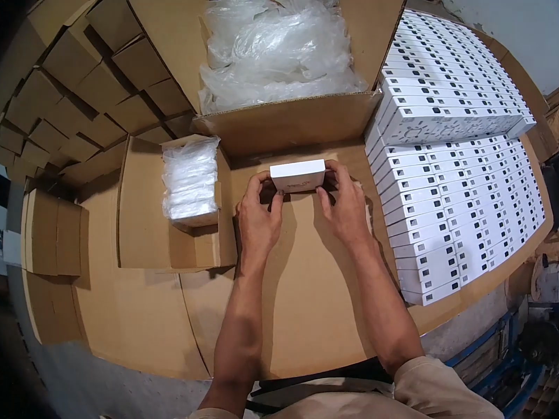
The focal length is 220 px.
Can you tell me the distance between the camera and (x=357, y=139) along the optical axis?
0.412 meters

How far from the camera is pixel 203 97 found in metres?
0.279

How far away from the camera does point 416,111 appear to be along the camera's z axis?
0.791 feet

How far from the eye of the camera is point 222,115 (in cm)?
28.9

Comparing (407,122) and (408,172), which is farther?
(408,172)

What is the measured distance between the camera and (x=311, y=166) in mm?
317

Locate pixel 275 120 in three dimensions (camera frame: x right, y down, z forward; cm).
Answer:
(-0.8, -13.8, 31.6)

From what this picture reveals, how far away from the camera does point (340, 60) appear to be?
0.982 ft

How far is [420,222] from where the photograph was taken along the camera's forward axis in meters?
0.289

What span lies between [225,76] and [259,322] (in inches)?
14.97

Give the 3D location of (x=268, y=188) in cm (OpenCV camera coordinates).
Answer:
(-2.0, -3.8, 39.5)

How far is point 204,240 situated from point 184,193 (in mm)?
111

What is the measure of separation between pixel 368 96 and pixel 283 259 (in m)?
0.311

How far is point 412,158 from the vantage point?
12.37 inches

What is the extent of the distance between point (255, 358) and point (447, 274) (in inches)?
13.93

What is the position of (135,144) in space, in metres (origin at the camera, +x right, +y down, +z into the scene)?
(-0.229, -0.095, 0.271)

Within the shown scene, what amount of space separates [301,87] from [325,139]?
0.418 feet

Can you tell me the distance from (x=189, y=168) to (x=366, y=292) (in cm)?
34.8

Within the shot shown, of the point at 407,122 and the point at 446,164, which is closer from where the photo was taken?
the point at 407,122

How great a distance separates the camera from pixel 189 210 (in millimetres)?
309

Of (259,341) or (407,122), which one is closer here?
(407,122)
